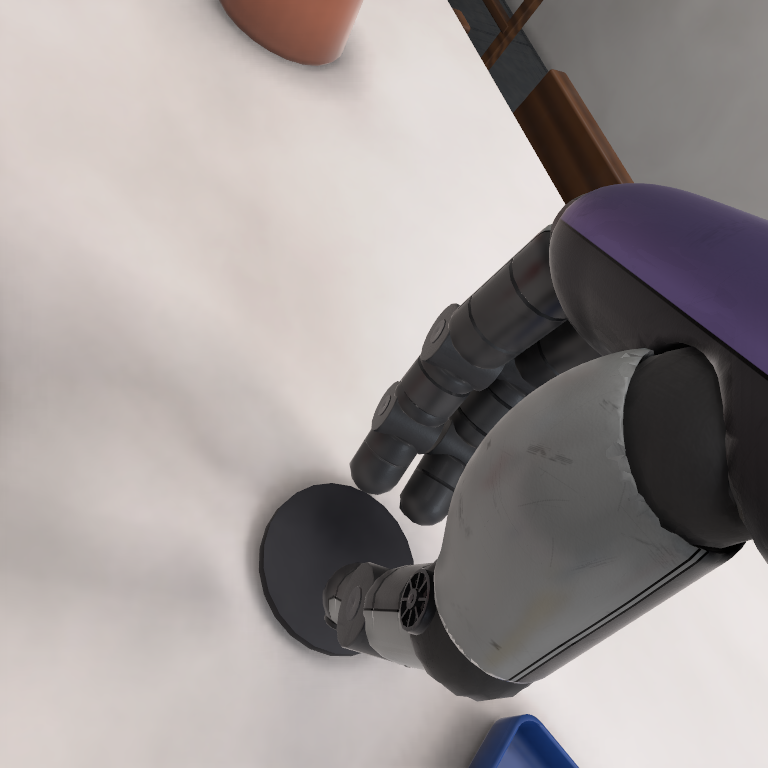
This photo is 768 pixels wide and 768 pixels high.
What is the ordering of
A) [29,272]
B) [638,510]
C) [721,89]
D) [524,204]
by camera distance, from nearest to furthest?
[638,510] < [29,272] < [524,204] < [721,89]

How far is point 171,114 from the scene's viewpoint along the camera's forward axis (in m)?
0.433

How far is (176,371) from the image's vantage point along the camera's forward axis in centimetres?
34.6

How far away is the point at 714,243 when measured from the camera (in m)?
0.136

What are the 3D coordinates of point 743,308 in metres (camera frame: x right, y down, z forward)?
(0.063, -0.013, 0.117)

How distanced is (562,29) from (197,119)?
2707 mm

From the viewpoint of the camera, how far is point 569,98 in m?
0.886

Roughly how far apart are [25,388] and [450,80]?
20.43 inches

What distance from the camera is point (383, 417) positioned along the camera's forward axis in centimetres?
29.1

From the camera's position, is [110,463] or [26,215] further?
[26,215]

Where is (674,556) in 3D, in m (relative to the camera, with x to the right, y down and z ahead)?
(0.054, 0.032, 0.124)

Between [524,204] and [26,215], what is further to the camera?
[524,204]

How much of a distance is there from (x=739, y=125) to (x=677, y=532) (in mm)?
2550

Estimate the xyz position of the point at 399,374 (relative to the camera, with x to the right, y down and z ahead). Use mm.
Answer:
(10, -6, 429)

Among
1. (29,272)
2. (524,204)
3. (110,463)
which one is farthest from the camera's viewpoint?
(524,204)

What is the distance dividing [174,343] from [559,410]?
10.45 inches

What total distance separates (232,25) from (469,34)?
2316 mm

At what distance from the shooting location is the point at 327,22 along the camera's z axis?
1.677ft

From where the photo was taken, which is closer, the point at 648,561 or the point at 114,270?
the point at 648,561

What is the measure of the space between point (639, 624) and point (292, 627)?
251 millimetres

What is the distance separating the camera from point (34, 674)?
0.253 meters

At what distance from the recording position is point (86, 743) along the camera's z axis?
0.251m

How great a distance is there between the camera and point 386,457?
0.294m
